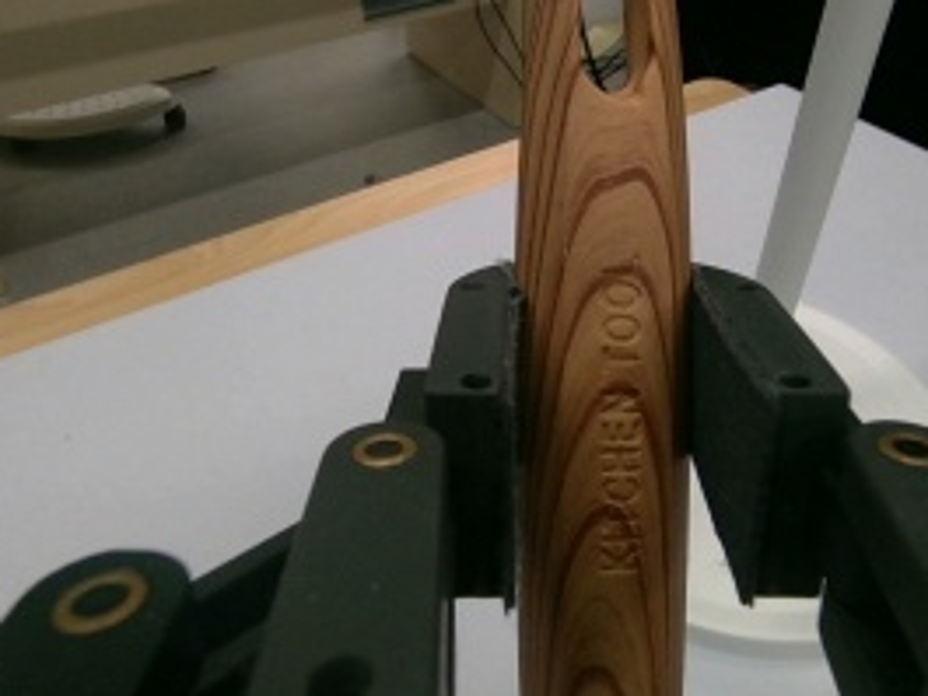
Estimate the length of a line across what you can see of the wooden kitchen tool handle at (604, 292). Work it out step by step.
Physical size: about 2.1 cm
Opposite edges: (523, 292), (688, 292)
Size in the image = 688 - 523 = 165 px
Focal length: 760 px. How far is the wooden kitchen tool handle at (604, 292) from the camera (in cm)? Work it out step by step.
Distance = focal length * physical size / size in the image = 760 * 2.1 / 165 = 9.7 cm
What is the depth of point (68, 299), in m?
0.48
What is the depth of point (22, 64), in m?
1.30
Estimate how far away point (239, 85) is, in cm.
217.0
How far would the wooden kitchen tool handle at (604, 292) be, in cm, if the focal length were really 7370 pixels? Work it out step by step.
Distance = focal length * physical size / size in the image = 7370 * 2.1 / 165 = 93.8 cm
